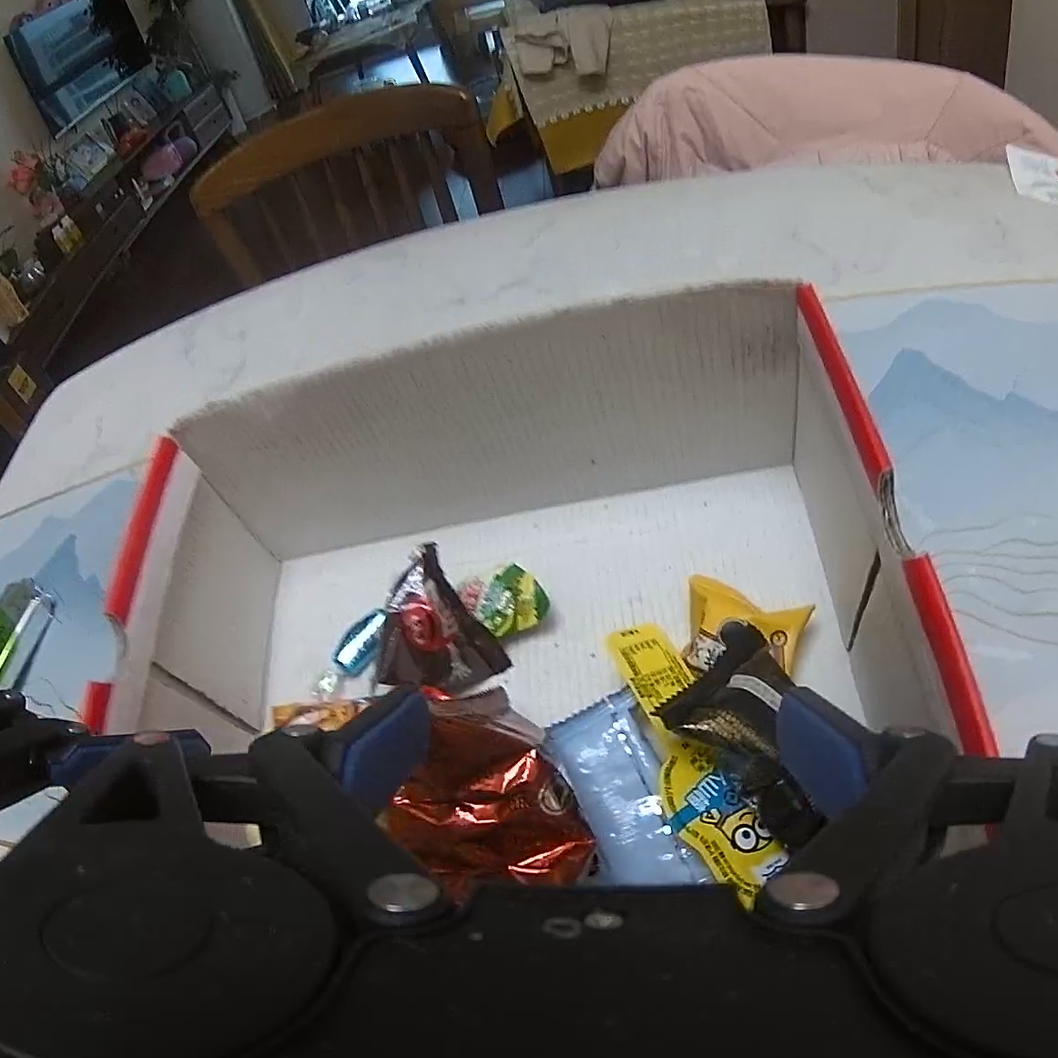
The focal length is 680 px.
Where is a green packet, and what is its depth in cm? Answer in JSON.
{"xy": [511, 603], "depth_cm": 28.0}
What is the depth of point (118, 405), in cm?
47.3
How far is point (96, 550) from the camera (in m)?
0.379
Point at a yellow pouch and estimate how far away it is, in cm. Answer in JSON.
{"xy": [718, 603], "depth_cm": 25.7}
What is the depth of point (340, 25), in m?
2.688
